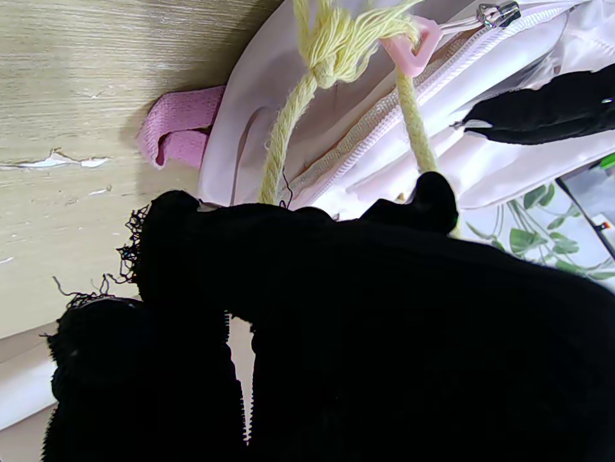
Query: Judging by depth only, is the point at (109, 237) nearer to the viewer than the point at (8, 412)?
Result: Yep
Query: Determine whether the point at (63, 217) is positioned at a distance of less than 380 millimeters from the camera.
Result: Yep
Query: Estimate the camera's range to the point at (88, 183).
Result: 214 millimeters.
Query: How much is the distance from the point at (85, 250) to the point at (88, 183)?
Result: Best guess: 111 millimeters.
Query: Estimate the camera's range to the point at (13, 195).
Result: It's 191 millimeters away.
